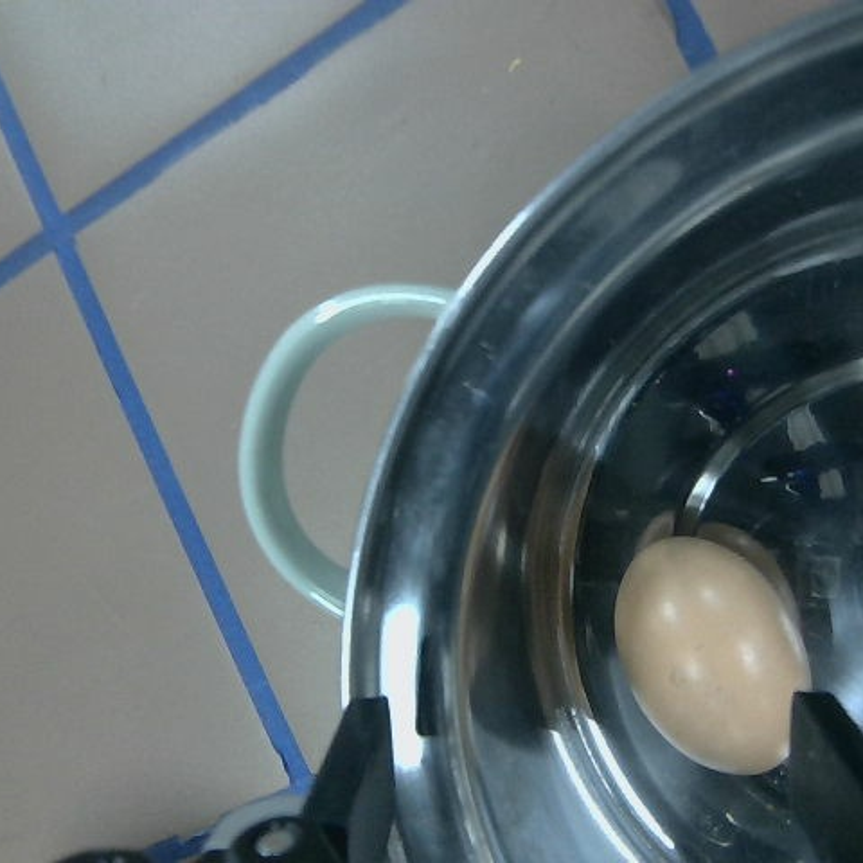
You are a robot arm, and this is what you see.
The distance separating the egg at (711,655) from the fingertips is 6.0 cm.
